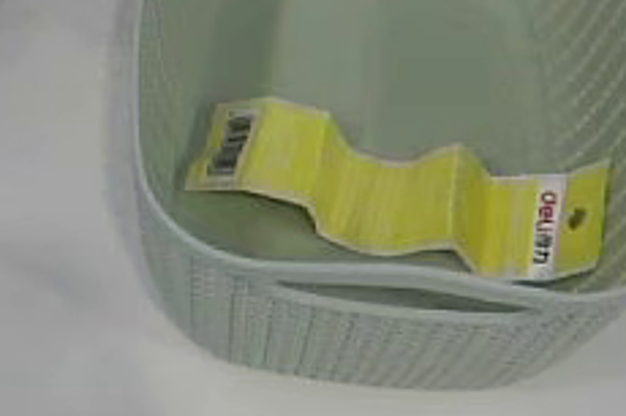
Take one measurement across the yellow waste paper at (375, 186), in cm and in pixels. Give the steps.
Actual size ≈ 13.0 cm
Opposite edges: (204, 152), (601, 232)
Size in pixels = √((601 − 204)² + (232 − 152)²) = 405 px
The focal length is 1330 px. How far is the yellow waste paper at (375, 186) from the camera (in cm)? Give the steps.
Distance = focal length × actual size ÷ size in pixels = 1330 × 13.0 ÷ 405 = 42.7 cm
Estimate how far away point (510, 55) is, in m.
0.49
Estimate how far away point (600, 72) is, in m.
0.44
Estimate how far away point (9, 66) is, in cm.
47.4
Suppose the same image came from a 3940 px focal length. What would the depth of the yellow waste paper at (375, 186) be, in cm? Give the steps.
Distance = focal length × actual size ÷ size in pixels = 3940 × 13.0 ÷ 405 = 126.5 cm
